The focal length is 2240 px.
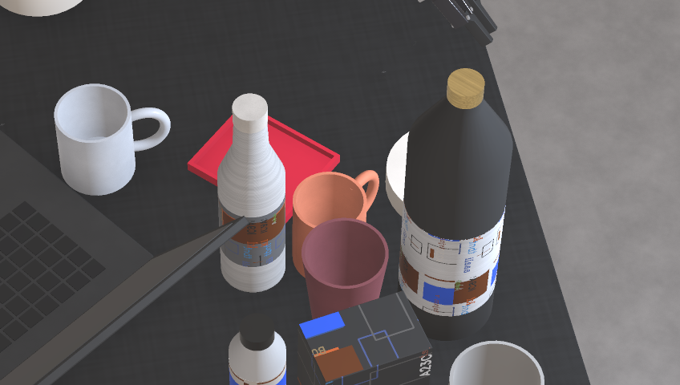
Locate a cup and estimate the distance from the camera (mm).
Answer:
[343,265], 2013 mm

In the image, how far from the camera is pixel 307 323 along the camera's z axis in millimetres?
1855

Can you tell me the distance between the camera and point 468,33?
2.253 metres

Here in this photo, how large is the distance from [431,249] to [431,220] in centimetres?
4.1

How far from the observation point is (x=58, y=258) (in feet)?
6.755

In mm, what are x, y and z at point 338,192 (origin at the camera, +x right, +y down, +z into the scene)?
(-1, 0, 2053)

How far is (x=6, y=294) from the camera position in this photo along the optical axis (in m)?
2.033

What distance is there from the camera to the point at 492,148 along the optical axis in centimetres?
184.0

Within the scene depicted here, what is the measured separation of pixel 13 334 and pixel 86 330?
15.2 cm

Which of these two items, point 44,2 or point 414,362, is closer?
point 414,362

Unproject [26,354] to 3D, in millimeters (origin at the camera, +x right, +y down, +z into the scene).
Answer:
(-279, 144, 1996)

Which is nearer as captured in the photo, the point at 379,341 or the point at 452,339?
the point at 379,341

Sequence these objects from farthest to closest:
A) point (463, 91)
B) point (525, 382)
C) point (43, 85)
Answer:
point (43, 85), point (525, 382), point (463, 91)

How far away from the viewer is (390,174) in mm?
2112

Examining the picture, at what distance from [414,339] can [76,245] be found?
0.384 metres

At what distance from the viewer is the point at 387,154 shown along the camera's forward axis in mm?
2157

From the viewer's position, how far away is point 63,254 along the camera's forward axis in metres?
2.063

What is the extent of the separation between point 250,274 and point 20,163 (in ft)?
0.859
